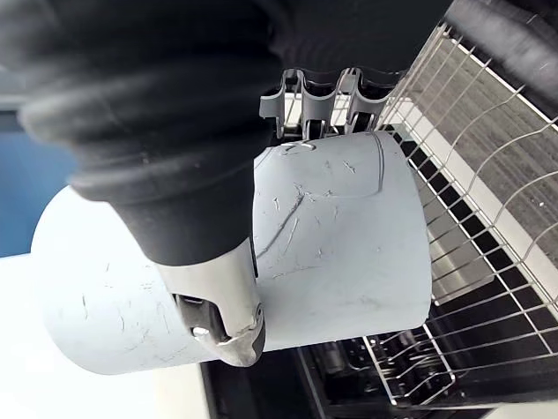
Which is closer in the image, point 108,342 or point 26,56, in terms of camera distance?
point 26,56

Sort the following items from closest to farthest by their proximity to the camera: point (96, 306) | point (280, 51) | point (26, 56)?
point (26, 56)
point (280, 51)
point (96, 306)

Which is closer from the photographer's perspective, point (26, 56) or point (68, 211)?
point (26, 56)

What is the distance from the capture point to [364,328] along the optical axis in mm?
102

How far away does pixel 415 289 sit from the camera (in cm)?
9.8

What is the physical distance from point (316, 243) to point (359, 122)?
0.09 m

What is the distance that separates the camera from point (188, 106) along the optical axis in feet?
0.15

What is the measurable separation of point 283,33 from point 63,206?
0.10m

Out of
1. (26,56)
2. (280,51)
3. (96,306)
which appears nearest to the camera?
(26,56)

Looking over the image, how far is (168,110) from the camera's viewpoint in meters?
0.04

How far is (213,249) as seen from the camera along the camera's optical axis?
6.2 centimetres

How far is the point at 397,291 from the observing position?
0.321 feet

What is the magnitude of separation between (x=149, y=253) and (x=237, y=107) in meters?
0.04

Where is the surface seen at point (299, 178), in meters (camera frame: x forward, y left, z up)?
(0.102, -0.008, 0.012)

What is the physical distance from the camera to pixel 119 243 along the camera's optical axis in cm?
9.6

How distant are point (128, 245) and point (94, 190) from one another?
54 mm

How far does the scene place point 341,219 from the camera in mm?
96

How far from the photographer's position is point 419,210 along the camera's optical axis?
0.10 metres

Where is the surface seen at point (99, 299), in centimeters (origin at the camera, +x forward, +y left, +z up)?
(9.3, 6.4, -3.2)

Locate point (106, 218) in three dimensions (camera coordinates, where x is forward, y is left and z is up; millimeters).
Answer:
(99, 65, -3)

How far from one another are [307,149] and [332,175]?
1.6cm

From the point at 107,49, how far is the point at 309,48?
0.147ft

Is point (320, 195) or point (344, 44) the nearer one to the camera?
point (344, 44)
